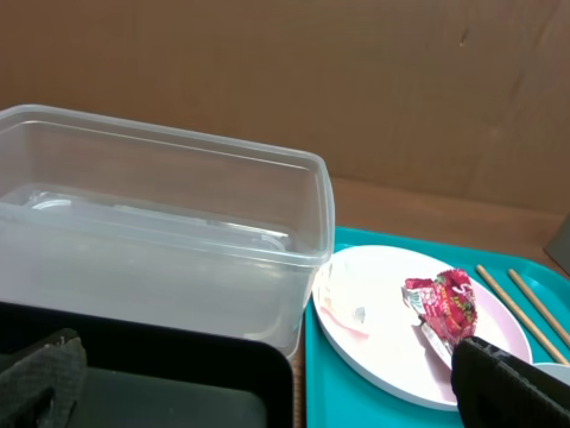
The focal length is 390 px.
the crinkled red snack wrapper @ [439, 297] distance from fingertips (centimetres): 29
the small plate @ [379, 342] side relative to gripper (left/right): right
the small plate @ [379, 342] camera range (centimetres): 32
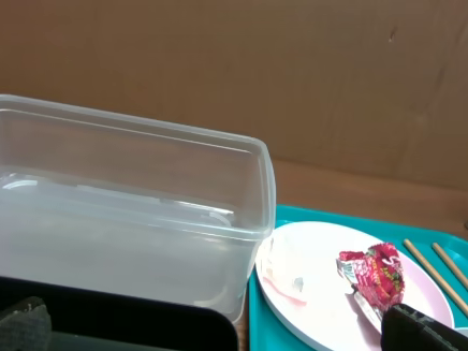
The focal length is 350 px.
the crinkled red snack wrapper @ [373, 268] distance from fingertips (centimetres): 29
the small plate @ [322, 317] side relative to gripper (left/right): right
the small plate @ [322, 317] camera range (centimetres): 31
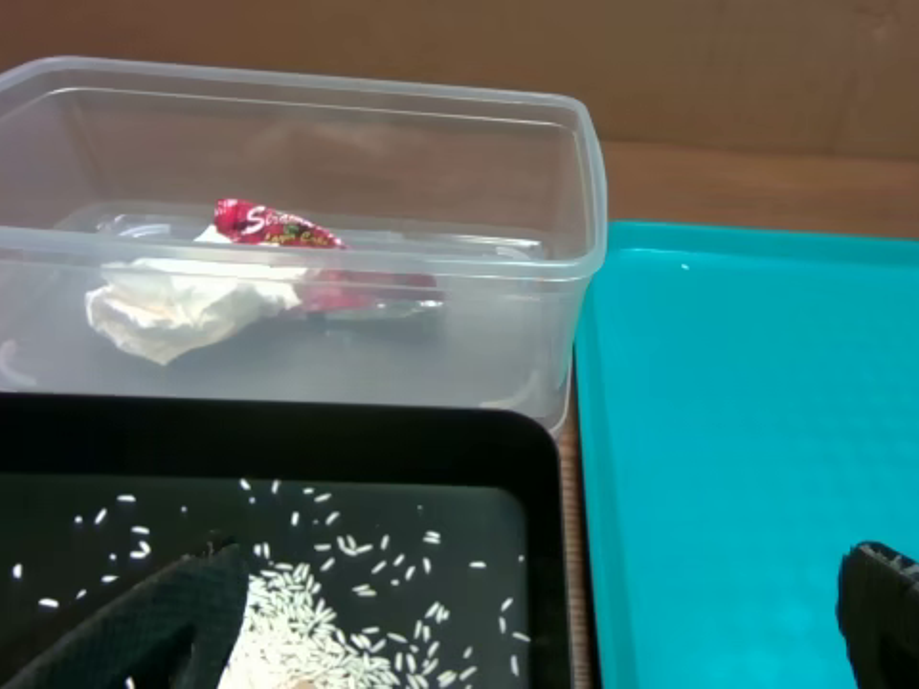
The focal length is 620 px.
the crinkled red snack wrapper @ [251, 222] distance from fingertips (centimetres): 30
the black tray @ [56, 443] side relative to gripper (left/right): left
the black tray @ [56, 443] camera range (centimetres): 25
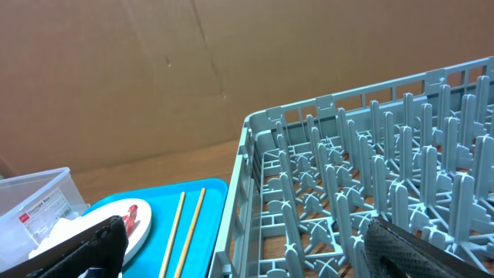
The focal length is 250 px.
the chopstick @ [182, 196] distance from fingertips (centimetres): 39
